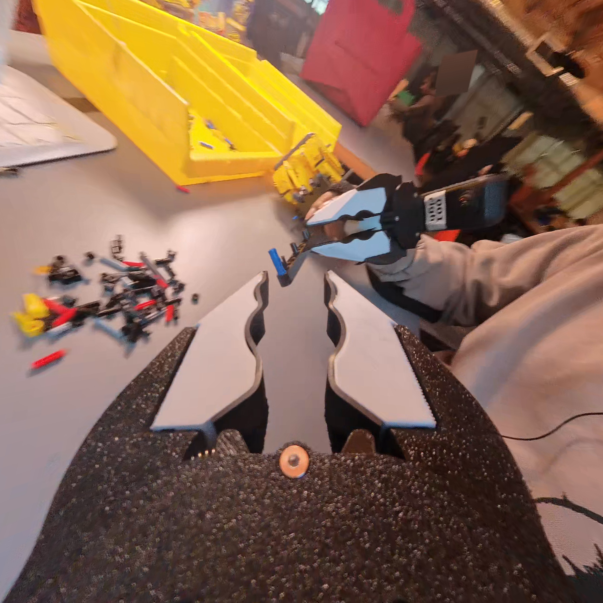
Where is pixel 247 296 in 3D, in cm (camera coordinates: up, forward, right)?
(0.2, 11.2, -2.4)

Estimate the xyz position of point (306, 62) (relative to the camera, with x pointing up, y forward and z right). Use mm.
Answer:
(825, 874, 19)

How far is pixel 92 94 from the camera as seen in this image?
343mm

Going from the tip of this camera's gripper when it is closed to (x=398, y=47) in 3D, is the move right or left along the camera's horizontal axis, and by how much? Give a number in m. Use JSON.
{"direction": "right", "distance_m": 0.305}

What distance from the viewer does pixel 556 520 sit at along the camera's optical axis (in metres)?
0.185

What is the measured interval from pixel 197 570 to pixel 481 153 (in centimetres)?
156.6

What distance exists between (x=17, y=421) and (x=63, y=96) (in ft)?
1.366

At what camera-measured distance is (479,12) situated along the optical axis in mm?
4080

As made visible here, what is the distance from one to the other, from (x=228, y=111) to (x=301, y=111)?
224mm

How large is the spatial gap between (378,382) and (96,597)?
0.219ft

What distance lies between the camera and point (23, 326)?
0.172 metres

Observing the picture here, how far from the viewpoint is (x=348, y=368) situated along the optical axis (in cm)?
7.8

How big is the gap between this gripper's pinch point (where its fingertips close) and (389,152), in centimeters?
102.0

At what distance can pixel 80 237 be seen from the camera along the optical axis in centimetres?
23.3

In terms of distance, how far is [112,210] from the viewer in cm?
26.7

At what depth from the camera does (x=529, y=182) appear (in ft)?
15.513

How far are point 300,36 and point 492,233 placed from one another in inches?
142.01

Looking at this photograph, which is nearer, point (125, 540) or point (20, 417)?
point (125, 540)

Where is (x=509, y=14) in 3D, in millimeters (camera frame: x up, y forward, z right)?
(4564, 4020, 3306)

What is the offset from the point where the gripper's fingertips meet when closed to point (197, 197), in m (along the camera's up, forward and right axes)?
(0.129, 0.196, -0.143)

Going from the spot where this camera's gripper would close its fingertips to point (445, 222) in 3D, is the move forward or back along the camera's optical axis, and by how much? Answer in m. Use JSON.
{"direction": "forward", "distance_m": 0.119}

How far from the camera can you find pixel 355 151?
68.4 centimetres

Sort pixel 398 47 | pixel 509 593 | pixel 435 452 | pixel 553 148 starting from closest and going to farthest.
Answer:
pixel 509 593 → pixel 435 452 → pixel 398 47 → pixel 553 148

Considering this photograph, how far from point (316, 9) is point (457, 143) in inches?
134.36

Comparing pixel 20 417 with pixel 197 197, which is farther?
pixel 197 197

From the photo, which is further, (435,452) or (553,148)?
(553,148)

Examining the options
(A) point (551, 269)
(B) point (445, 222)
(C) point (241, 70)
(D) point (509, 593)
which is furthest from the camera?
(C) point (241, 70)
